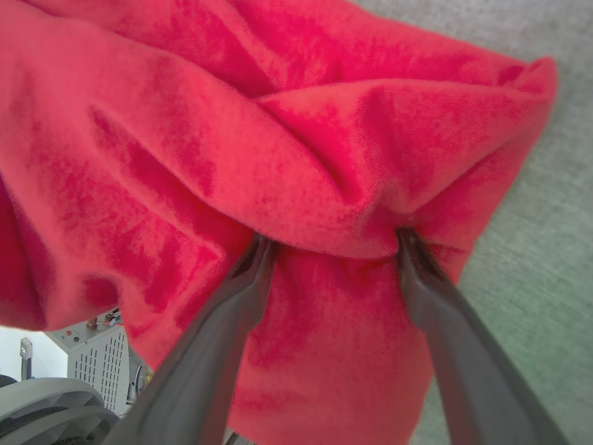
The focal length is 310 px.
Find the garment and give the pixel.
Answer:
(183, 154)

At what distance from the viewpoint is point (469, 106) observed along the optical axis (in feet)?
0.21

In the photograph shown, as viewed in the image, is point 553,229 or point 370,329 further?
point 370,329

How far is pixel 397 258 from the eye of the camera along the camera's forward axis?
9.2 cm

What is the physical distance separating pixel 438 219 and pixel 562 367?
0.06 meters

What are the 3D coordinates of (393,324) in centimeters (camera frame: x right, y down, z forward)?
(3.1, 3.2, 9.3)

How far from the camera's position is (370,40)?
0.08m

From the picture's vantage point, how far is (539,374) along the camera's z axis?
8.4 cm

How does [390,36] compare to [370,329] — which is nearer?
[390,36]

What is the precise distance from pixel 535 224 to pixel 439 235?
0.083 ft

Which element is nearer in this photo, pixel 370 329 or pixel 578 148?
pixel 578 148

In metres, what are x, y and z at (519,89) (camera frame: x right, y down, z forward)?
(0.052, -0.031, 0.064)

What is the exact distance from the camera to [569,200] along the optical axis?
0.07 metres

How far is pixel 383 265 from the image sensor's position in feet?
0.31

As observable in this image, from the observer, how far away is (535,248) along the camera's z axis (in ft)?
0.25

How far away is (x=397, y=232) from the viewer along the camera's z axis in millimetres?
89

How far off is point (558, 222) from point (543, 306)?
1.00 inches
